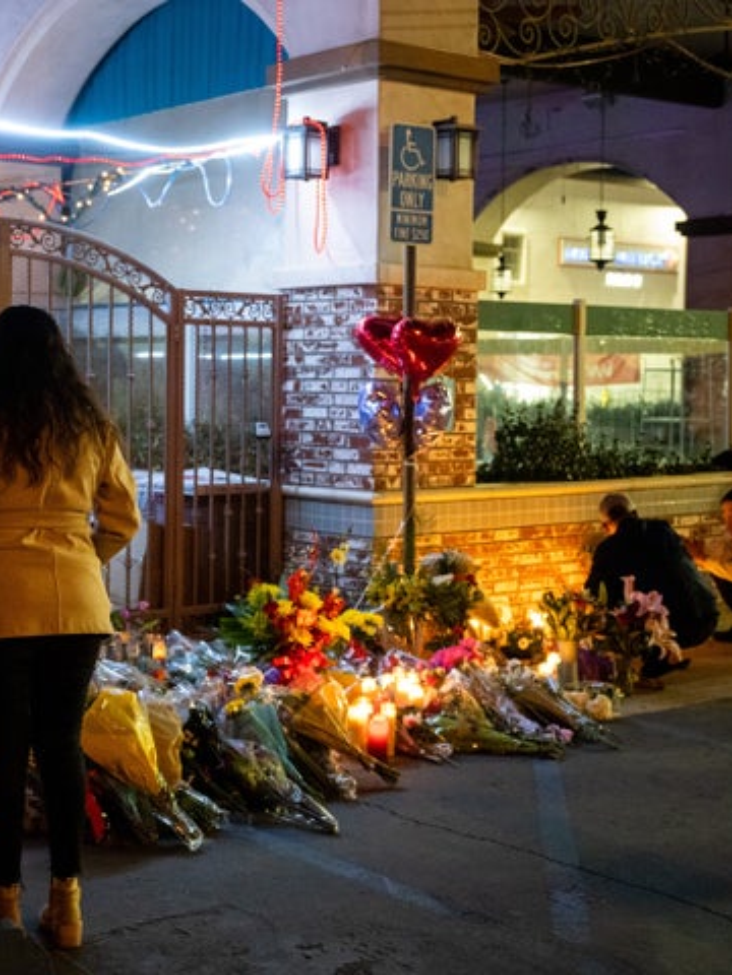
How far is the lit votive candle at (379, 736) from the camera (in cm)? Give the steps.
Edges: (382, 713), (381, 758)
Real size ≈ 21.6 cm
Apparent size = √((382 − 381)² + (758 − 713)²) = 45 px
Focal length ≈ 1570 px
Distance from the camera = focal length × real size ÷ apparent size = 1570 × 21.6 ÷ 45 = 753.6 cm
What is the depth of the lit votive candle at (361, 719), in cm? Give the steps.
Edges: (367, 698), (360, 746)
Real size ≈ 23.1 cm
Apparent size = √((367 − 360)² + (746 − 698)²) = 49 px
Distance from the camera = focal length × real size ÷ apparent size = 1570 × 23.1 ÷ 49 = 740.1 cm
